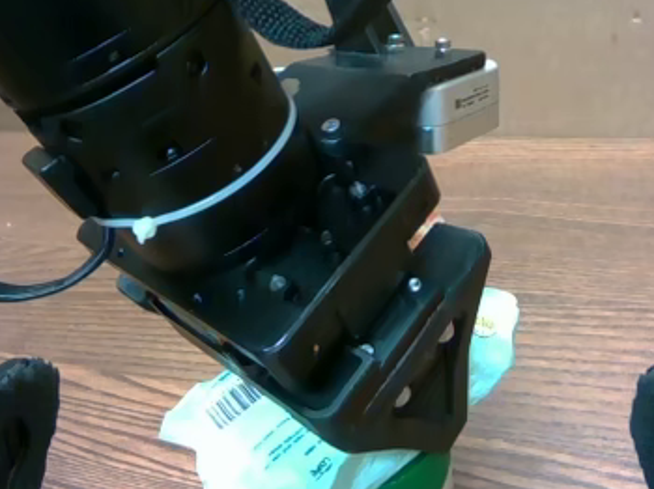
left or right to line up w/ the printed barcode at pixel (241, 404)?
Pretty sure it's left.
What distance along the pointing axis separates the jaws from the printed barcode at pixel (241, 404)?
7.2 centimetres along the approach axis.
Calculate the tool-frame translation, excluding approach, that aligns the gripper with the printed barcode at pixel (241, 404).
Shift 3.3 centimetres to the left and 7.6 centimetres down.
